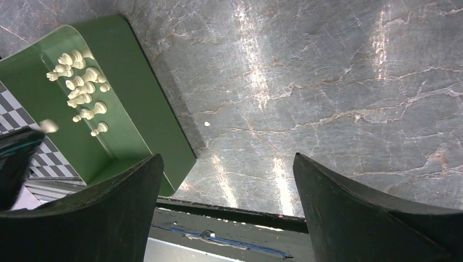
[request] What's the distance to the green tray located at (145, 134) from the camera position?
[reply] 24.8 cm
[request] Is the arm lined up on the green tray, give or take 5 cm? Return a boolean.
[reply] false
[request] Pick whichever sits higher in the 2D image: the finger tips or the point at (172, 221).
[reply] the finger tips
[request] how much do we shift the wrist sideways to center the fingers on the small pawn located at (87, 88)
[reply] 18.8 cm to the left
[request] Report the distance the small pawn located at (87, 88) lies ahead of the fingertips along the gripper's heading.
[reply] 16.3 cm
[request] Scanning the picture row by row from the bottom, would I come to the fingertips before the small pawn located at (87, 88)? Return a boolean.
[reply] true
